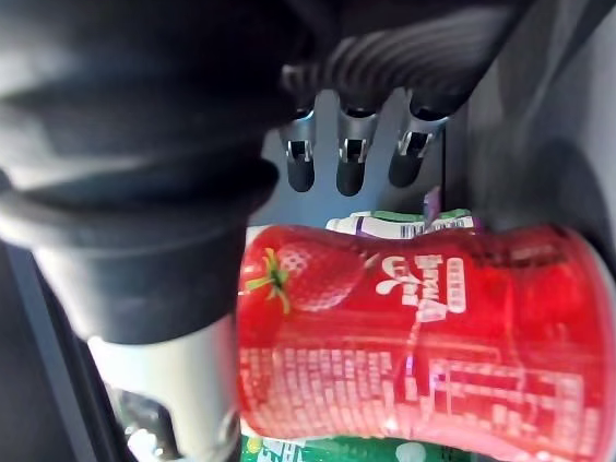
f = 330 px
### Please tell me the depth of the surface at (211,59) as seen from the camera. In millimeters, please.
Maybe 46 mm.

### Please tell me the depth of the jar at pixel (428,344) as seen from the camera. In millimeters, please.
Maybe 80 mm.

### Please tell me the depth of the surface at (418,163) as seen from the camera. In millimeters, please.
Maybe 165 mm.

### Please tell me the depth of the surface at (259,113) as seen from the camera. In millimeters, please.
Maybe 54 mm.

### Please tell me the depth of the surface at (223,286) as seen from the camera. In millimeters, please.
Maybe 63 mm.

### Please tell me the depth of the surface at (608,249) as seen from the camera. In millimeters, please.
Maybe 81 mm.

